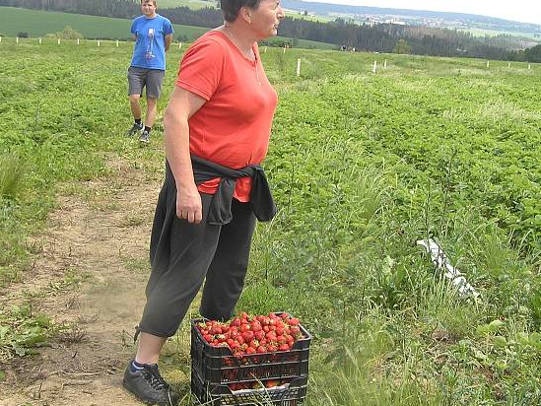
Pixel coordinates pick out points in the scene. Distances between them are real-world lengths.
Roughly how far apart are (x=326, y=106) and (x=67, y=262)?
9632 mm

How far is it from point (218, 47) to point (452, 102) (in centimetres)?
1383

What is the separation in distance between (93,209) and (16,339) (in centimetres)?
332

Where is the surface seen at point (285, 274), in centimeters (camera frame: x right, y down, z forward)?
(11, 51, 545)

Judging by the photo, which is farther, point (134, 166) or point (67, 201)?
point (134, 166)

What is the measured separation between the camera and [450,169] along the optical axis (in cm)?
748

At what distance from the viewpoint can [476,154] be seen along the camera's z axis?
9.70 meters

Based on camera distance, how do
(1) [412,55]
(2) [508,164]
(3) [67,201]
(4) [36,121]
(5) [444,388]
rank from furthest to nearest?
(1) [412,55] > (4) [36,121] > (2) [508,164] > (3) [67,201] > (5) [444,388]

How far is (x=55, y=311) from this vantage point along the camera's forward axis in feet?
16.8

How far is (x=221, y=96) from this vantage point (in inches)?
146

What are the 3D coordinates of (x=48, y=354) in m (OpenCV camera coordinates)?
(-1.30, 0.89, 4.47)

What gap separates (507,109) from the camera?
15.5 metres

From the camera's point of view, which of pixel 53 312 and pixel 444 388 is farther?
pixel 53 312

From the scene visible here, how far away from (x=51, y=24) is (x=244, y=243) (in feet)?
261

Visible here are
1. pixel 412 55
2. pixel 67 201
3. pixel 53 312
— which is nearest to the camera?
pixel 53 312

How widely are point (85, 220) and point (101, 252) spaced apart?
1.04 metres

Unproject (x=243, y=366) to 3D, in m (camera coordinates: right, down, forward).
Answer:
(-0.13, 0.81, 3.75)

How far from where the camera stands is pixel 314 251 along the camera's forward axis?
5139 millimetres

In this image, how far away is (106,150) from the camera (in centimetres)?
1083

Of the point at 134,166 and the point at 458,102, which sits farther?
the point at 458,102

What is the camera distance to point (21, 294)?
535 cm

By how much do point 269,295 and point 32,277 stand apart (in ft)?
6.15

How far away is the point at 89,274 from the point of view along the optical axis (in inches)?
230
